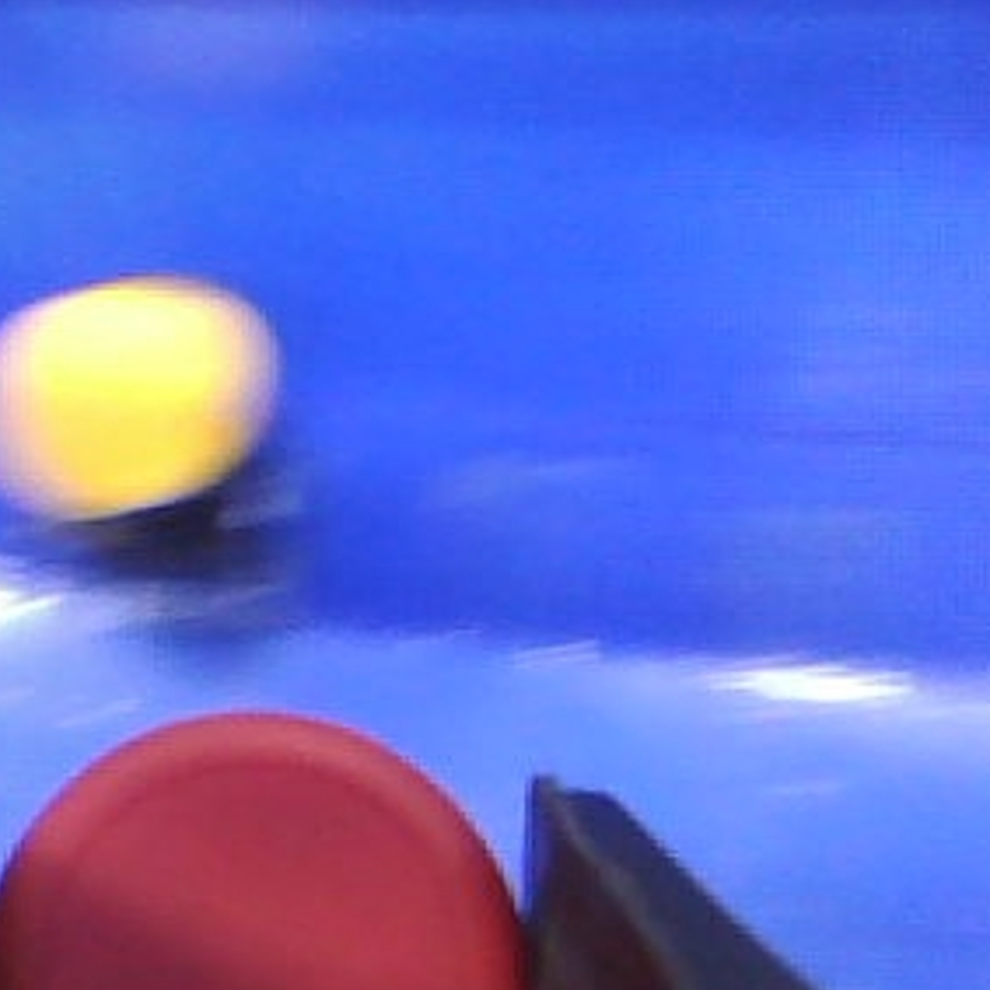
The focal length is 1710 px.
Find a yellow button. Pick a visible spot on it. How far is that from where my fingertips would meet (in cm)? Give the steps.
Where the fingertips would meet: pixel (255, 933), depth ≈ 11.7 cm
Yellow button: pixel (117, 397), depth ≈ 24.6 cm
Ahead = object depth - fingertip depth = 24.6 - 11.7 = 12.9 cm
Right of the fingertips ≈ -1.9 cm
Down from the fingertips ≈ -4.2 cm
Total distance = √(ahead² + right² + down²) = √(12.9² + (-1.9)² + (-4.2)²) = 13.7 cm
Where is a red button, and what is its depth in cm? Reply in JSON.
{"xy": [257, 956], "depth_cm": 10.6}
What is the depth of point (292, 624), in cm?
30.4
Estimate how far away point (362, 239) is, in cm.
25.8
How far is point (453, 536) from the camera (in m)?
0.303
